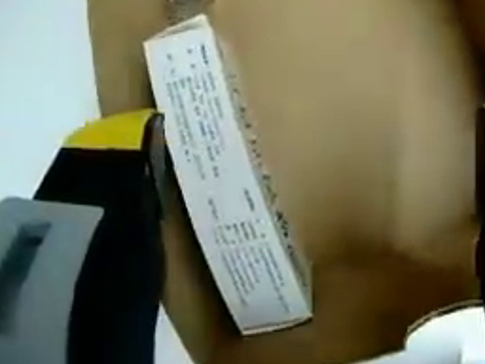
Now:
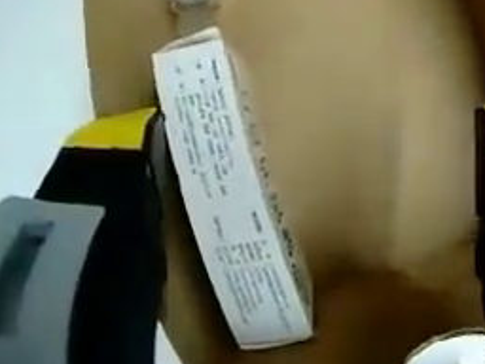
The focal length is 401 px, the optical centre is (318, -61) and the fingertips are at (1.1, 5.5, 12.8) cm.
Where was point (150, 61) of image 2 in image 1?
[142, 48]
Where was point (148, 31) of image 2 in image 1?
[147, 22]
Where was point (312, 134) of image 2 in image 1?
[306, 118]
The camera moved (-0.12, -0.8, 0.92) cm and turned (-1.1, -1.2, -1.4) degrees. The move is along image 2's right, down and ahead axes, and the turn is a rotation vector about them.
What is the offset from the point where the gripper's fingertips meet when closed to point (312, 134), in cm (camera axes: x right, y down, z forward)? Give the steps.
Same point in image 1: (306, 118)
Lens distortion: too large to triangulate
Depth by eye ≈ 16.9 cm
Right of the camera ≈ -0.3 cm
Down from the camera ≈ 9.0 cm
Offset = (right, down, depth) - fingertips = (-0.3, 9.0, 16.9) - (1.1, 5.5, 12.8) = (-1.4, 3.5, 4.1) cm
Between the fingers? no
